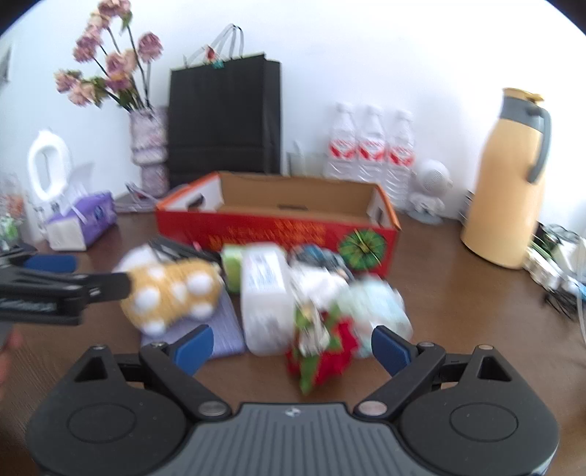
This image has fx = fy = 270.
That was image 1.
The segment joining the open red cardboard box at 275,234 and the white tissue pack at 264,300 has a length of 145 mm.
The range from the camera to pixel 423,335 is 249 mm.
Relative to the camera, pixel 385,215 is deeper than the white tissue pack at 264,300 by 173 mm.
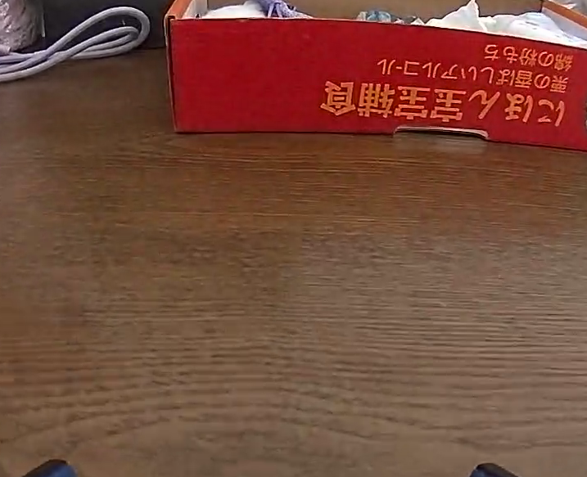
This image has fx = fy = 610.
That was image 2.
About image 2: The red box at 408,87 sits 346 mm from the camera.
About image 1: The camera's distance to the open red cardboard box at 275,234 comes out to 333 mm.
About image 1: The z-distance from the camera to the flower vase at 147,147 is 555 mm.
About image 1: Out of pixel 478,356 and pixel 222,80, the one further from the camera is pixel 222,80.
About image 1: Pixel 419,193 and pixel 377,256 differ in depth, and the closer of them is pixel 377,256.
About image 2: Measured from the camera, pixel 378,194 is 298 mm away.
